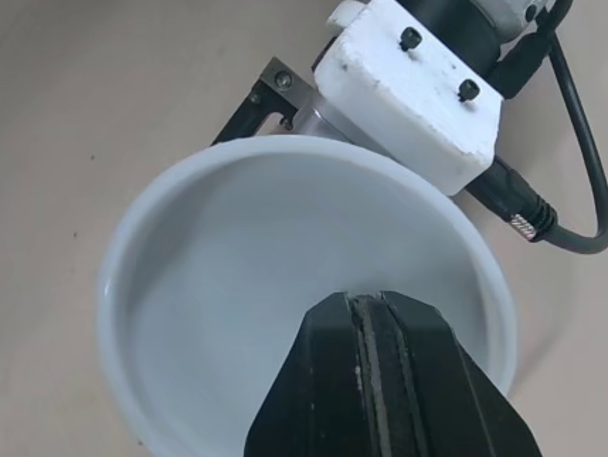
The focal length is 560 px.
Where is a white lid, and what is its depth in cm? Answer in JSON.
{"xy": [234, 298], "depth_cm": 10.1}
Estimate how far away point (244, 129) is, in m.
0.196
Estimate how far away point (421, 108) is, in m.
0.134
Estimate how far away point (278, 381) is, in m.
0.074
